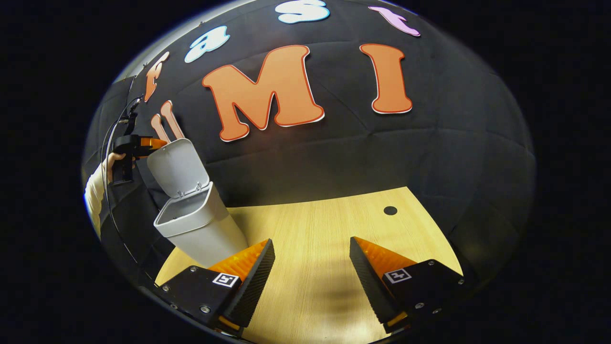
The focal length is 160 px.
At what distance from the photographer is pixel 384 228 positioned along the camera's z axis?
43.7 centimetres

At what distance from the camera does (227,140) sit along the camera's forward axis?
476 mm

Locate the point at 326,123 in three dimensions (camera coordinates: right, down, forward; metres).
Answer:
(0.063, -0.181, 0.435)

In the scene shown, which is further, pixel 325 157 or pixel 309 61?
pixel 325 157

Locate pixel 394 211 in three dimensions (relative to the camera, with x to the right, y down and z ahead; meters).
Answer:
(0.330, 0.147, 0.494)

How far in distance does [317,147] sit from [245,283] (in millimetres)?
465

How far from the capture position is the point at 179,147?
0.341 m

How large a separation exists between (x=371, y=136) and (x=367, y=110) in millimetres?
99

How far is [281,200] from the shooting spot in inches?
25.94

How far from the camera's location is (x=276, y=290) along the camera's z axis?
0.983 feet

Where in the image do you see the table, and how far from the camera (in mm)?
[324, 224], 527 mm

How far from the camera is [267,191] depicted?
2.056ft

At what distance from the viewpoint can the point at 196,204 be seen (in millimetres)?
443

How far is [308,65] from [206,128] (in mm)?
415

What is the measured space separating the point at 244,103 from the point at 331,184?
0.455 metres

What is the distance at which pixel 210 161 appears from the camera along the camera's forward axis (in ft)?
1.742

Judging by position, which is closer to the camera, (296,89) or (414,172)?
(296,89)
